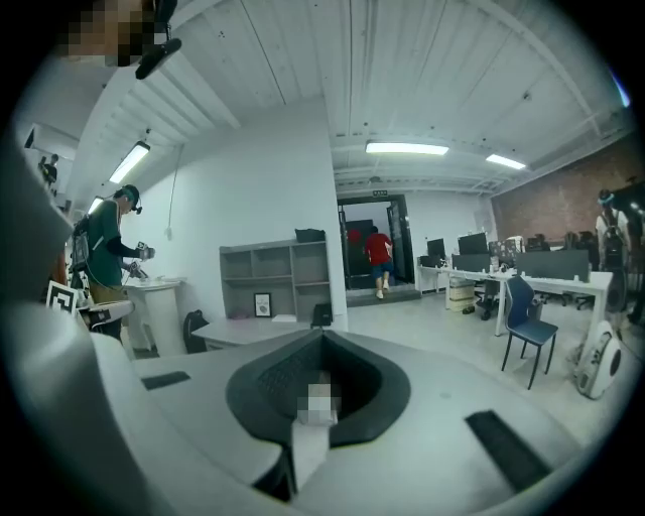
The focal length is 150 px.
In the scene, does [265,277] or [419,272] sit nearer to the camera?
[265,277]

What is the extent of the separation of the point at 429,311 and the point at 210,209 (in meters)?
3.712

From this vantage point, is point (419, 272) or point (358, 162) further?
point (419, 272)

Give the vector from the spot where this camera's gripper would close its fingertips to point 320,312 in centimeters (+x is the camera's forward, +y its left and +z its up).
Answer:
(91.1, -1.3, -36.6)

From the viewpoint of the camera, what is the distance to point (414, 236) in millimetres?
3537

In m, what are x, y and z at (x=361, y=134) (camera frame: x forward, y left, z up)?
(1.832, -0.602, 1.740)

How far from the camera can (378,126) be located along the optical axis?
166.2 centimetres

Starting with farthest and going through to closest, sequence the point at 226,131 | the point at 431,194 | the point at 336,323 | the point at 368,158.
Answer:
the point at 431,194 > the point at 368,158 > the point at 226,131 > the point at 336,323

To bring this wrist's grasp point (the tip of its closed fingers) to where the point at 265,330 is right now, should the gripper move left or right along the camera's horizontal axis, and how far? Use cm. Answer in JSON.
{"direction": "left", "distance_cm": 35.8}

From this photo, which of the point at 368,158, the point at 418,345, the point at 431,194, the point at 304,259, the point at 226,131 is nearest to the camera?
the point at 304,259

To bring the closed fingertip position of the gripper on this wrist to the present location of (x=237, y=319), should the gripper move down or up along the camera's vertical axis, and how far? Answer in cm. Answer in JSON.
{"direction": "down", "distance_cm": 49.6}

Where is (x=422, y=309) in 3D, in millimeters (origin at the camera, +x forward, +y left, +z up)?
(2561, -2041, -1125)

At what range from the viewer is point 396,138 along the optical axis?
1.848 m

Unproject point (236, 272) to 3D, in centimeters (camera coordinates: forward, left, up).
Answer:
(119.2, 71.8, -16.5)

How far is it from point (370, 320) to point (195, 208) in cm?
306.1

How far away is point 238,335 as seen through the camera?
0.827 metres

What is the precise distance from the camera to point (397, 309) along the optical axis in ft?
9.290

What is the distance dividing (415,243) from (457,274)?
1.667m

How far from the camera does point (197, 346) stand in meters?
0.972

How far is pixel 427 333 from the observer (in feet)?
5.677

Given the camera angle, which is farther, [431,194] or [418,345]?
[431,194]

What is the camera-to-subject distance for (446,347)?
4.231ft

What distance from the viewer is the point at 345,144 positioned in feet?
6.144

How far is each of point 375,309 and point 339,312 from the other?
2.288 metres

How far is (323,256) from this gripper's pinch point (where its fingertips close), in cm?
103.6

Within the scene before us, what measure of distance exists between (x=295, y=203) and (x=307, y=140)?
632 mm

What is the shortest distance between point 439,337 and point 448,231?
3.172 metres
